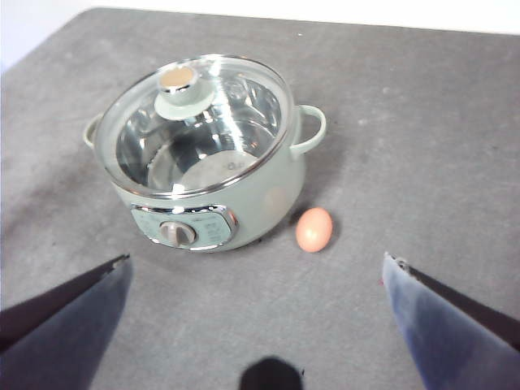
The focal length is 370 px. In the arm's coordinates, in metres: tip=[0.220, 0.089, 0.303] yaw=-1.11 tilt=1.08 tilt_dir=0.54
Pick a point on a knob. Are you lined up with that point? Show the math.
Knob: pixel (181, 235)
Going straight down, the gripper lands: below the image
Gap right in the image: about -0.119 m
Gap up in the image: about 0.154 m
Image right, in the arm's axes = (cos(yaw), sin(yaw)) = (cos(-1.11), sin(-1.11)) = (0.445, -0.896)
Image up, in the arm's axes = (-sin(yaw), cos(yaw)) = (0.896, 0.445)
Move = gap right * image right + gap up * image up = -0.119 * (0.445, -0.896) + 0.154 * (0.896, 0.445) = (0.085, 0.175) m
Goal = tip + move = (0.220, 0.089) + (0.085, 0.175) = (0.305, 0.264) m
Distance to move = sqrt(0.085^2 + 0.175^2) = 0.195 m
Lined up (within 0.02 m)? 0.195 >= 0.02, so no
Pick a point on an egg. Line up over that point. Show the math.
Egg: pixel (314, 223)
Going straight down, the gripper lands: below the image
Gap right in the image: about 0.026 m
Gap up in the image: about 0.188 m
Image right, in the arm's axes = (cos(yaw), sin(yaw)) = (cos(-1.11), sin(-1.11)) = (0.445, -0.896)
Image up, in the arm's axes = (-sin(yaw), cos(yaw)) = (0.896, 0.445)
Move = gap right * image right + gap up * image up = 0.026 * (0.445, -0.896) + 0.188 * (0.896, 0.445) = (0.180, 0.060) m
Goal = tip + move = (0.220, 0.089) + (0.180, 0.060) = (0.400, 0.149) m
Distance to move = sqrt(0.180^2 + 0.060^2) = 0.190 m
Lined up already (within 0.02 m)? 0.190 >= 0.02, so no
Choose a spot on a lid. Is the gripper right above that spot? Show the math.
Lid: pixel (199, 123)
Going straight down, the gripper lands: below the image
Gap right in the image: about -0.125 m
Gap up in the image: about 0.344 m
Image right, in the arm's axes = (cos(yaw), sin(yaw)) = (cos(-1.11), sin(-1.11)) = (0.445, -0.896)
Image up, in the arm's axes = (-sin(yaw), cos(yaw)) = (0.896, 0.445)
Move = gap right * image right + gap up * image up = -0.125 * (0.445, -0.896) + 0.344 * (0.896, 0.445) = (0.253, 0.265) m
Goal = tip + move = (0.220, 0.089) + (0.253, 0.265) = (0.473, 0.354) m
Distance to move = sqrt(0.253^2 + 0.265^2) = 0.366 m
Lined up (within 0.02 m)? 0.366 >= 0.02, so no
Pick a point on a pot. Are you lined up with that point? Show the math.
Pot: pixel (199, 148)
Going straight down, the gripper lands: below the image
Gap right in the image: about -0.133 m
Gap up in the image: about 0.334 m
Image right, in the arm's axes = (cos(yaw), sin(yaw)) = (cos(-1.11), sin(-1.11)) = (0.445, -0.896)
Image up, in the arm's axes = (-sin(yaw), cos(yaw)) = (0.896, 0.445)
Move = gap right * image right + gap up * image up = -0.133 * (0.445, -0.896) + 0.334 * (0.896, 0.445) = (0.240, 0.268) m
Goal = tip + move = (0.220, 0.089) + (0.240, 0.268) = (0.460, 0.357) m
Distance to move = sqrt(0.240^2 + 0.268^2) = 0.360 m
Lined up (within 0.02 m)? 0.360 >= 0.02, so no
